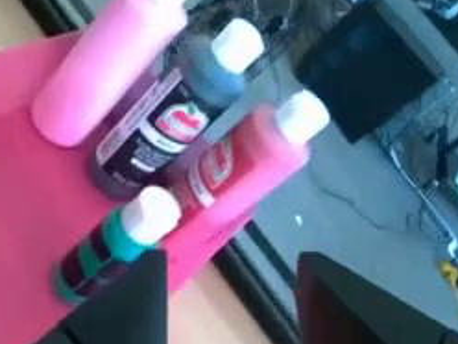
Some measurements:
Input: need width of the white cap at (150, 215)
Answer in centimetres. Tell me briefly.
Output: The white cap at (150, 215) has a width of 3.2 centimetres.
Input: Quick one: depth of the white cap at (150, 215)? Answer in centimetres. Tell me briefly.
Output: Looking through the camera, the white cap at (150, 215) is about 32.9 centimetres away.
